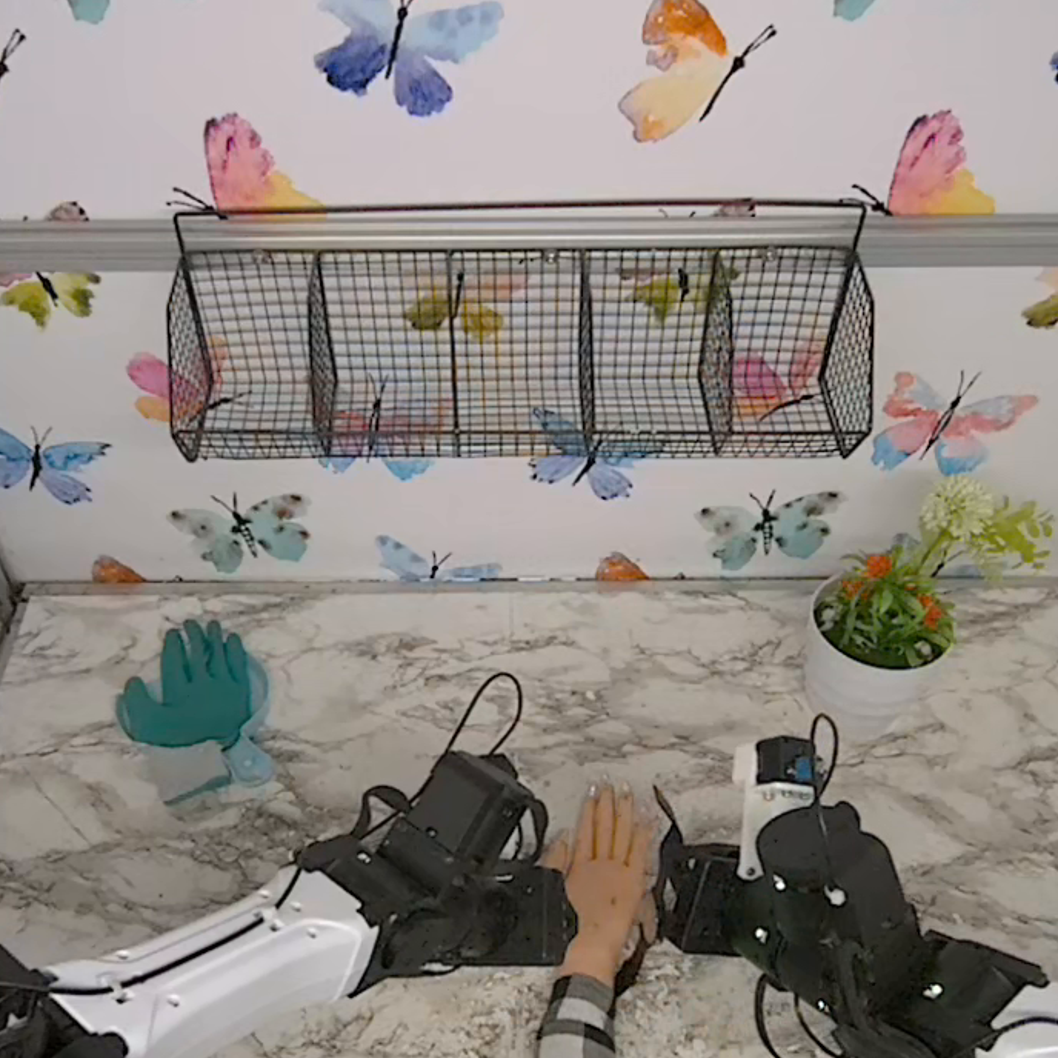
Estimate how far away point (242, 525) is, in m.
1.220
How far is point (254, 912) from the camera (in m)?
0.574
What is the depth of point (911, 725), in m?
1.120
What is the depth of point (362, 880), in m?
0.641
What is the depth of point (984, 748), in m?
1.108
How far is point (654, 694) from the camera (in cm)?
115.1
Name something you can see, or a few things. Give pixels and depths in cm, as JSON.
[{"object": "potted plant white pot", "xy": [883, 623], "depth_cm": 100.0}, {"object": "green rubber glove", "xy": [216, 688], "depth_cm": 114.1}]
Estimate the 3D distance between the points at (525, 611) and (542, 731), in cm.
16.5
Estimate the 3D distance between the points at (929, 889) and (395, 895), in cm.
56.8
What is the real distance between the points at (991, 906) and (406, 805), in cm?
57.1
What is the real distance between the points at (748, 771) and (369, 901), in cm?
27.2
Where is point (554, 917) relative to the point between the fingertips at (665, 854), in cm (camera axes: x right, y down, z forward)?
-8.2, 3.8, -3.8
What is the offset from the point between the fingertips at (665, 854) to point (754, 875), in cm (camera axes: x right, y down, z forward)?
4.2, 0.0, -9.8
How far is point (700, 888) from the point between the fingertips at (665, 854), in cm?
11.0
